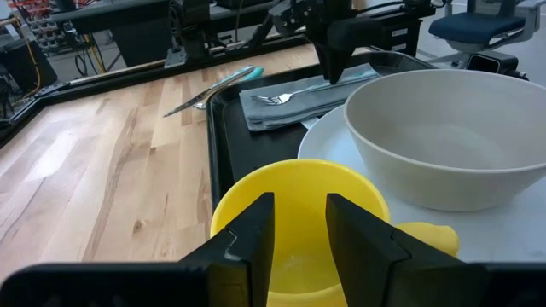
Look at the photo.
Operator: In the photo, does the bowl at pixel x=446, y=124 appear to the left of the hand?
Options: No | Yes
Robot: No
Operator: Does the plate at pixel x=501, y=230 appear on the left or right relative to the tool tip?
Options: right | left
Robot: right
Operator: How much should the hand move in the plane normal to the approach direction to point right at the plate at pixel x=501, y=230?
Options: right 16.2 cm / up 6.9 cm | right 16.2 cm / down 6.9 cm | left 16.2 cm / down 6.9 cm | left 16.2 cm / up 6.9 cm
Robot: right 16.2 cm / down 6.9 cm
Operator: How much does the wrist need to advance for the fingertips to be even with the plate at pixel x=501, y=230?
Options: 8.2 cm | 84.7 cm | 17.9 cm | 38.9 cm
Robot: 8.2 cm
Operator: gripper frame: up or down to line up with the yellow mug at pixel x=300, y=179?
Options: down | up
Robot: down
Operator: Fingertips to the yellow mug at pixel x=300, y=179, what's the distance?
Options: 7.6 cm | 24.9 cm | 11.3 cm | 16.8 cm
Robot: 7.6 cm
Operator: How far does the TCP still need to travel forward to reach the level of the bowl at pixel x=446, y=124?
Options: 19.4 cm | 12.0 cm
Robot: 19.4 cm
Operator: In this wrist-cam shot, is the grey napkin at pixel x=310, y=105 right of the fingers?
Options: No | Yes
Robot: Yes
